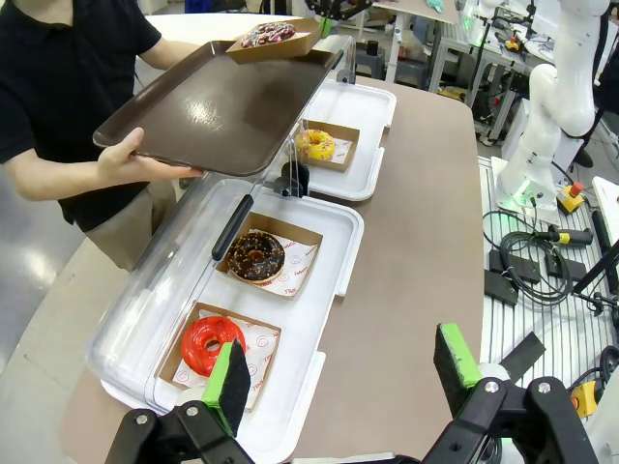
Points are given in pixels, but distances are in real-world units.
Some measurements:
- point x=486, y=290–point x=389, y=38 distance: 3615 millimeters
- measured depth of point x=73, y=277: 1501 millimeters
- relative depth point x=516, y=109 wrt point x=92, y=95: 1635 millimeters
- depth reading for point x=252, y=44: 488 millimeters
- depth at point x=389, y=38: 3425 millimeters
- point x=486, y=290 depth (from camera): 724 millimeters
